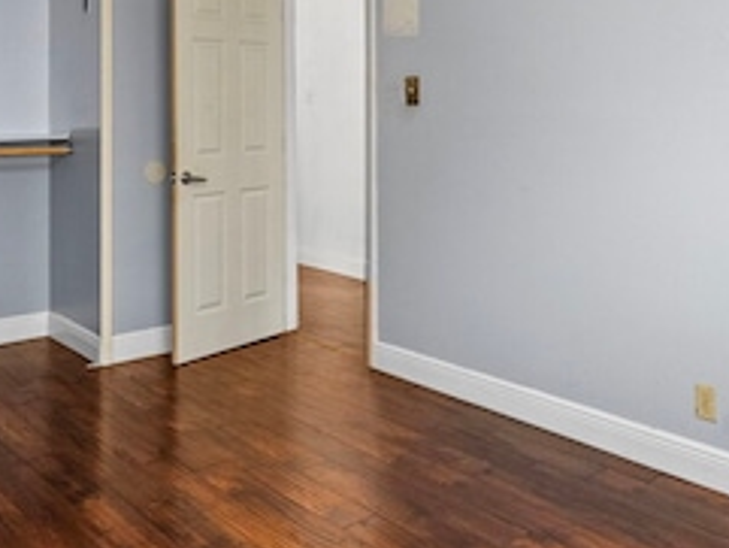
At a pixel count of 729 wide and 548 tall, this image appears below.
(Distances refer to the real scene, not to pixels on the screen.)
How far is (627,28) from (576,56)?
246 mm

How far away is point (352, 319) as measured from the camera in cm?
558

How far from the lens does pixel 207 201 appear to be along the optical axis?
458cm

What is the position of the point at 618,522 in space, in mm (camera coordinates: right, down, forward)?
(789, 750, 3011)

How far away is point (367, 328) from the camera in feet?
16.3

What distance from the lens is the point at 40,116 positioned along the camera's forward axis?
491cm

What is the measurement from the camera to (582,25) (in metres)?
3.41

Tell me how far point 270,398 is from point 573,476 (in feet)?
4.62

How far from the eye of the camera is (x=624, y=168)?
336 cm

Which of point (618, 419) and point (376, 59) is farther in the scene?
point (376, 59)

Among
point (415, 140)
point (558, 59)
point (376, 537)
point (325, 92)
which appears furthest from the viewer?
point (325, 92)

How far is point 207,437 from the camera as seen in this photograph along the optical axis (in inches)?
145

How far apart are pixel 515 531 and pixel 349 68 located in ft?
15.2

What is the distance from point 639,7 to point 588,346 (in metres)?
1.30

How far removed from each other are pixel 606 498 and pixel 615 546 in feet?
1.11

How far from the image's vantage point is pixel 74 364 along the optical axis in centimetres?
461

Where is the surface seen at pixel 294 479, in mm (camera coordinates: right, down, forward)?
(-246, 693, 3308)

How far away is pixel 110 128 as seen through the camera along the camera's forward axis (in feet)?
14.4

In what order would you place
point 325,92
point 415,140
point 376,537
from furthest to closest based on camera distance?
point 325,92, point 415,140, point 376,537

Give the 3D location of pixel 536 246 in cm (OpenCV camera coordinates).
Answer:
(70, -13, 373)

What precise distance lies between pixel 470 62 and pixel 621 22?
30.2 inches

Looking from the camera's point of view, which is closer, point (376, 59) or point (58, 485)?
point (58, 485)

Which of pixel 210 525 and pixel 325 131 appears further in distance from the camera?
pixel 325 131
